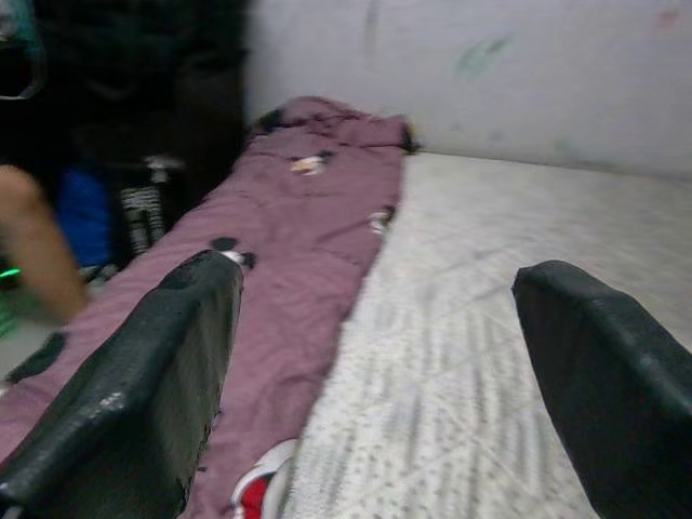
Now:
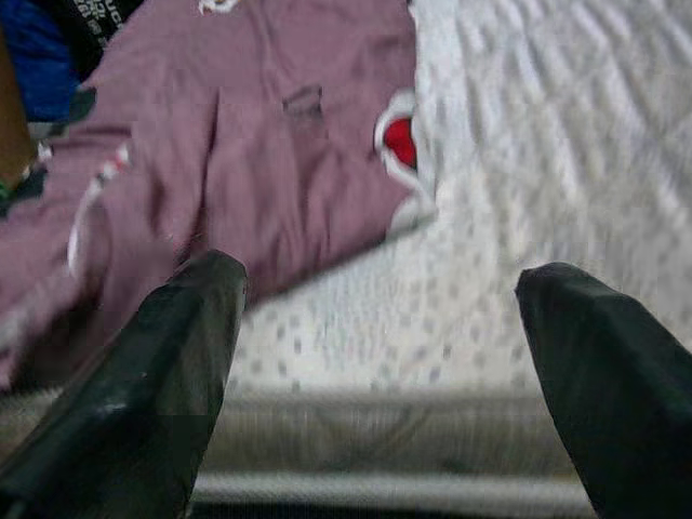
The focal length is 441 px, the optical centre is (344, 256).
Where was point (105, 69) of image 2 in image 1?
[87, 314]
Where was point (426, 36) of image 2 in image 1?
[344, 360]
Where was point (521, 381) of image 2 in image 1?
out of view
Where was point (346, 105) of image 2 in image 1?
[229, 445]
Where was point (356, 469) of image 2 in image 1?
out of view
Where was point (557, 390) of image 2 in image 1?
on the gripper
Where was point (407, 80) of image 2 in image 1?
[294, 424]
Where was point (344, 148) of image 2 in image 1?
[206, 496]
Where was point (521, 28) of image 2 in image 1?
[419, 379]
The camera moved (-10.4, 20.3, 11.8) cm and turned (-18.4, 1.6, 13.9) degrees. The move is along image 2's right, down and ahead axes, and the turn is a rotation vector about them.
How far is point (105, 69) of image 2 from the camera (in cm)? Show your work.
Match in image 1: (87, 314)
Lens distortion: small
Without the rotation = (87, 314) rotated by (18.4, -1.6, -13.9) degrees = (78, 235)
Parallax in y = 235 - 69 = 166 px
Pixels from centre = 235 - 256 = -21 px
Depth = (focal length · move down - pixels from centre · move ahead) / parallax = (441 · 20.3 - (-21) · 11.8) / 166 = (8952.3 - (-247.8)) / 166 = 9200.1 / 166 = 55.4 cm
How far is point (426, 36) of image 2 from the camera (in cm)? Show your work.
Match in image 1: (344, 360)
Lens distortion: small
Without the rotation = (344, 360) rotated by (18.4, -1.6, -13.9) degrees = (339, 216)
Parallax in y = 216 - 36 = 180 px
Pixels from centre = 216 - 256 = -40 px
Depth = (focal length · move down - pixels from centre · move ahead) / parallax = (441 · 20.3 - (-40) · 11.8) / 180 = (8952.3 - (-472)) / 180 = 9424.3 / 180 = 52.4 cm
